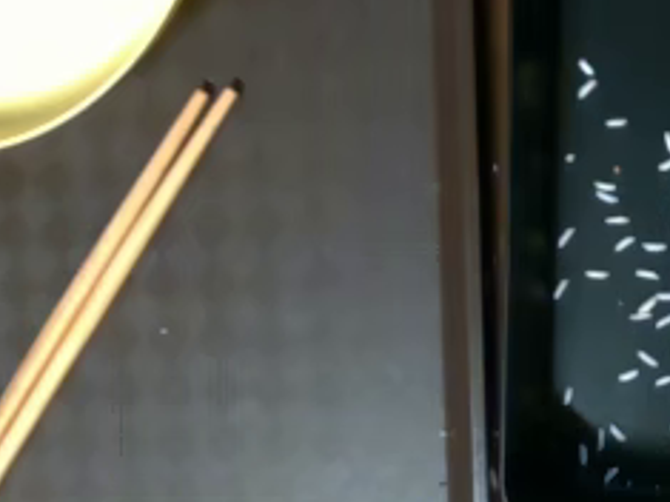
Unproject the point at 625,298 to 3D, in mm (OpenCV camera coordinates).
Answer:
(86, 14, 264)

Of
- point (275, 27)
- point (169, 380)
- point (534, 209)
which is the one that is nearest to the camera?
point (534, 209)

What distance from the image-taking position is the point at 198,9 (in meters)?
0.298

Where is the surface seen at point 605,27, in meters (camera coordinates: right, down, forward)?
(0.078, -0.064, 0.261)

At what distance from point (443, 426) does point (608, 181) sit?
0.090 m

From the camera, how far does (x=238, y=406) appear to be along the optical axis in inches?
12.01

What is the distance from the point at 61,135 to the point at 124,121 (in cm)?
2.3

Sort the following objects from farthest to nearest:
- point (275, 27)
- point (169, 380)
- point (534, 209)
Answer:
1. point (169, 380)
2. point (275, 27)
3. point (534, 209)

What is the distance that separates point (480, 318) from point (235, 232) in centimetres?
8.4

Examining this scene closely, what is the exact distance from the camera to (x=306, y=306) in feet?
0.967

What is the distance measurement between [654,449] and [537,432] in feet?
0.117

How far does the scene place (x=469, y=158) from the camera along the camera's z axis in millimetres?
266

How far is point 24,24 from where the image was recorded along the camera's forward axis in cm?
31.2

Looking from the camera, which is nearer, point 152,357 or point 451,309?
point 451,309

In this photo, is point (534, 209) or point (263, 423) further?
point (263, 423)

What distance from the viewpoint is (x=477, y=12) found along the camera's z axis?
0.890 feet

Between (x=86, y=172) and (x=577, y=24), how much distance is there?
0.162 m

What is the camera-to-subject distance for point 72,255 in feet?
1.046

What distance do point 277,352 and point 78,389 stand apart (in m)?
0.073

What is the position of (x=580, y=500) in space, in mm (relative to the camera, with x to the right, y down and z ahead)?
(74, 75, 267)

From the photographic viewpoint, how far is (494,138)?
0.890 feet

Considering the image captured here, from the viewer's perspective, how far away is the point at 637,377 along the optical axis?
26.5 centimetres

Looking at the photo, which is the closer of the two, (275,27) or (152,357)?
(275,27)
